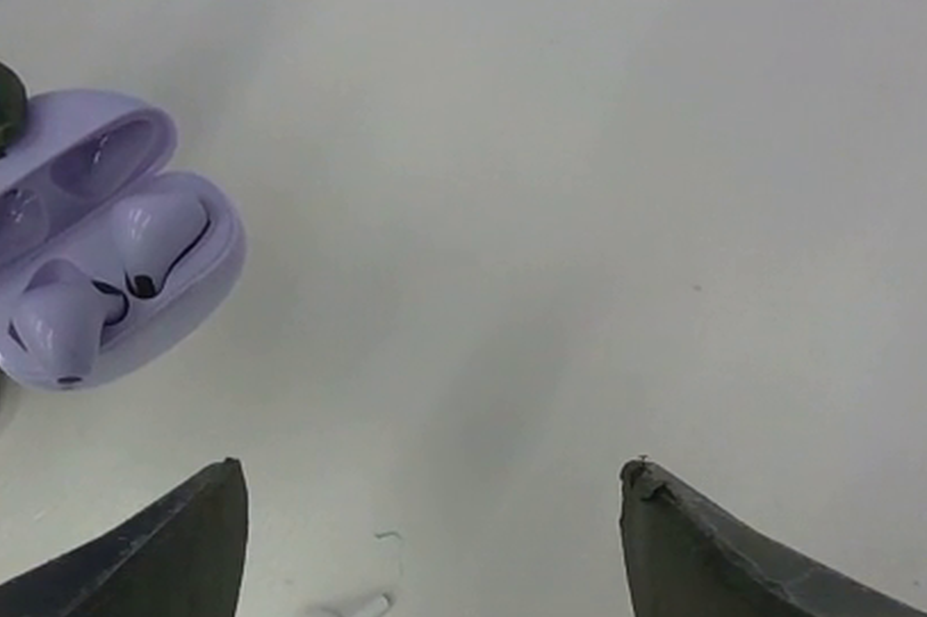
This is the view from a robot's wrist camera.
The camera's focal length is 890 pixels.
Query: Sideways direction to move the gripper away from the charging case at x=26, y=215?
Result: right
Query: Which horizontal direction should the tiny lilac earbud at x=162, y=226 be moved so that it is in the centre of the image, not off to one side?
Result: right
